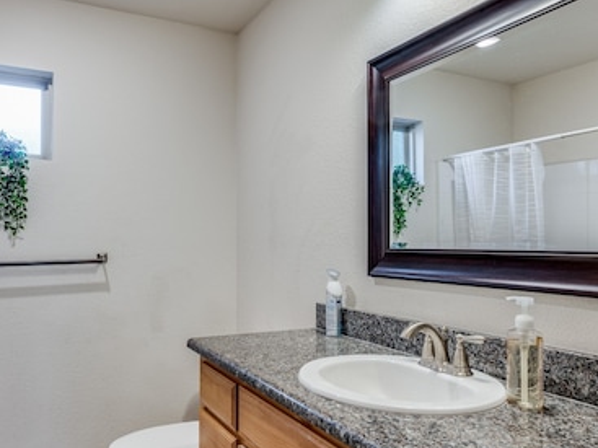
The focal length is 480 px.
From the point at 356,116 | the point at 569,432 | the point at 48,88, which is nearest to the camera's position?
the point at 569,432

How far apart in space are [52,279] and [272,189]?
45.4 inches

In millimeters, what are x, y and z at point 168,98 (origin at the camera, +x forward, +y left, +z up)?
(2549, 707, 672)

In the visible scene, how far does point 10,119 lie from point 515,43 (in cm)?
215

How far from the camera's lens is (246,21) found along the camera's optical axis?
2.63m

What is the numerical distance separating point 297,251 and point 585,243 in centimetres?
119

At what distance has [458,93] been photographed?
1.52m

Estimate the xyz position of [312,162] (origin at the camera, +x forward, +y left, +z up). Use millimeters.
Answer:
(2093, -44, 261)

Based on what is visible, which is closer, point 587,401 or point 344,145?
point 587,401

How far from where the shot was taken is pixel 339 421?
38.2 inches

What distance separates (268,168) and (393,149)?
86 centimetres

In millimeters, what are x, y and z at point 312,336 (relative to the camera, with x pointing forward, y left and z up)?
(1819, -41, -422)

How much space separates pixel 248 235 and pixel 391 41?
1253 mm

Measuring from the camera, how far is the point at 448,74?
1.53 m

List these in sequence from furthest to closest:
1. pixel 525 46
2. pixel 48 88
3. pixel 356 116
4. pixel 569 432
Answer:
1. pixel 48 88
2. pixel 356 116
3. pixel 525 46
4. pixel 569 432

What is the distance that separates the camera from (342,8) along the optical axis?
1935mm

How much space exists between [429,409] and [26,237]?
1.93 metres

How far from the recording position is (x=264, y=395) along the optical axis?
1229mm

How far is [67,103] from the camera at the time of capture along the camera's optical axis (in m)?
2.25

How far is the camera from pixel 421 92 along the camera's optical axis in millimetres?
1617

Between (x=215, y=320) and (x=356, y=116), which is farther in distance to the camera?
(x=215, y=320)

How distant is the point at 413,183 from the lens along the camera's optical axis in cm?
163

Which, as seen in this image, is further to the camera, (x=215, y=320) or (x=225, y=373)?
(x=215, y=320)
